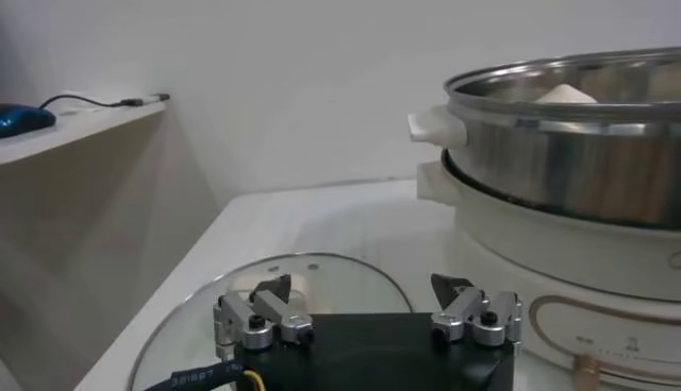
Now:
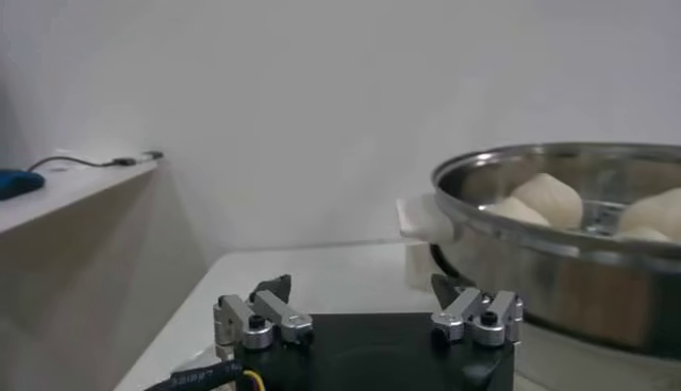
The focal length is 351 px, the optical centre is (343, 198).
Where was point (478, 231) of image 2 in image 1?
[492, 126]
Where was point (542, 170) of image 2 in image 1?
[560, 82]
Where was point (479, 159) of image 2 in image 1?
[494, 76]
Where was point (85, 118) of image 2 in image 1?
[88, 60]
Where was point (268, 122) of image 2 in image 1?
[274, 57]
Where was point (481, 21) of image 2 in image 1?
out of view
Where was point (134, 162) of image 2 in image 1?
[142, 102]
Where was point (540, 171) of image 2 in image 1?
[558, 84]
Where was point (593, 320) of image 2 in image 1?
[611, 201]
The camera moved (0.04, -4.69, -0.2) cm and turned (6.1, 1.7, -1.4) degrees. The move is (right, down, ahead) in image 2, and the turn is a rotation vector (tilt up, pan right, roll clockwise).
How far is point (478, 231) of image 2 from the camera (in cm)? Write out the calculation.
Match in image 1: (492, 126)
Lens distortion: small
With the camera's turn undone = (492, 126) rotated by (-6.1, -1.7, 1.4) degrees = (479, 168)
Parallax in y = 168 − 231 = -63 px
Pixels from centre = 168 − 198 = -30 px
Depth = (focal length × move down − pixels from centre × move ahead) ÷ parallax = (351 × (-4.69) − (-30) × (-0.2)) ÷ (-63) = (-1646.19 − 6) ÷ (-63) = -1652.19 ÷ (-63) = 26.2 cm
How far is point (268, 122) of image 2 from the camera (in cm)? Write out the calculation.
Match in image 1: (274, 57)
Lens distortion: small
With the camera's turn undone = (274, 57) rotated by (-6.1, -1.7, 1.4) degrees = (269, 96)
Parallax in y = 96 − 122 = -26 px
Pixels from centre = 96 − 198 = -102 px
Depth = (focal length × move down − pixels from centre × move ahead) ÷ parallax = (351 × (-4.69) − (-102) × (-0.2)) ÷ (-26) = (-1646.19 − 20.4) ÷ (-26) = -1666.59 ÷ (-26) = 64.1 cm
